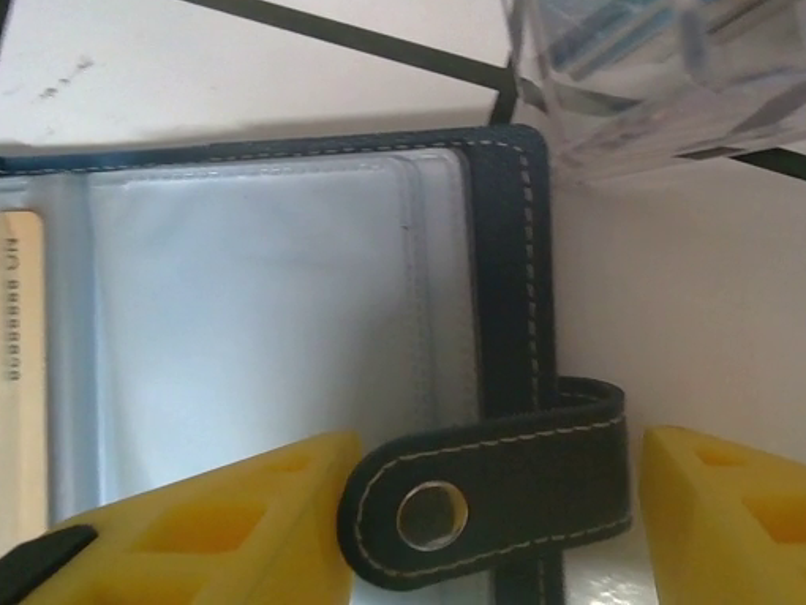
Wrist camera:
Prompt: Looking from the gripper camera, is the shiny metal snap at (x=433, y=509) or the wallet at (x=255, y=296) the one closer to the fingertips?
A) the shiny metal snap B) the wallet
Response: A

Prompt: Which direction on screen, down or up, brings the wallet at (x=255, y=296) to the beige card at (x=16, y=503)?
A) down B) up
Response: A

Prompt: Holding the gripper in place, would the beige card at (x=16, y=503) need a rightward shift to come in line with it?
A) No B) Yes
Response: B

